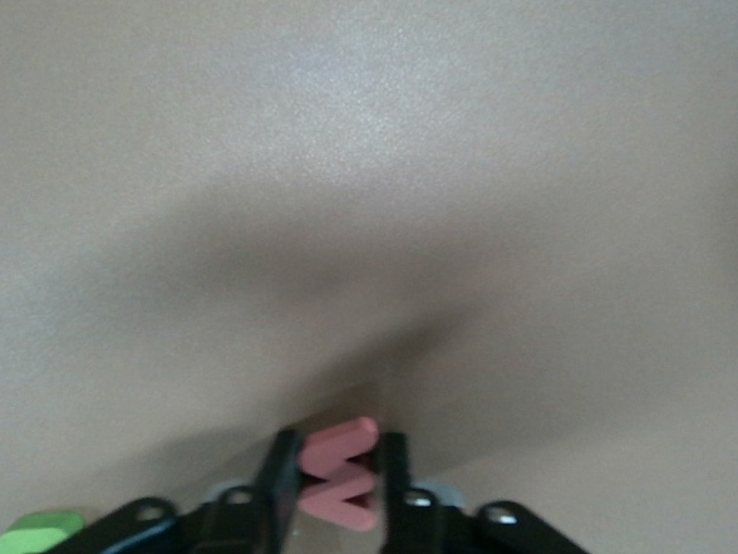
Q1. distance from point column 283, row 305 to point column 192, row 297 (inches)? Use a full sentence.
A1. A straight line from point column 283, row 305 to point column 192, row 297 would be 1.1 inches long.

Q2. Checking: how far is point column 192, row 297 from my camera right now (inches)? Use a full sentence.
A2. Point column 192, row 297 is at a depth of 5.8 inches.

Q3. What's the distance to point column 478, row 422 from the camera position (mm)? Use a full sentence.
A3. Point column 478, row 422 appears at a camera distance of 156 millimetres.

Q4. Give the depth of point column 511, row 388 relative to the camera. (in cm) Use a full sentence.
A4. In this image, the depth of point column 511, row 388 is roughly 15.4 centimetres.

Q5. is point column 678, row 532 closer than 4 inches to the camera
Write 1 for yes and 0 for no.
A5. 0

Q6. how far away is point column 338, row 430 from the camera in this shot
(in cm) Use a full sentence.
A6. Point column 338, row 430 sits 15.0 centimetres from the camera.

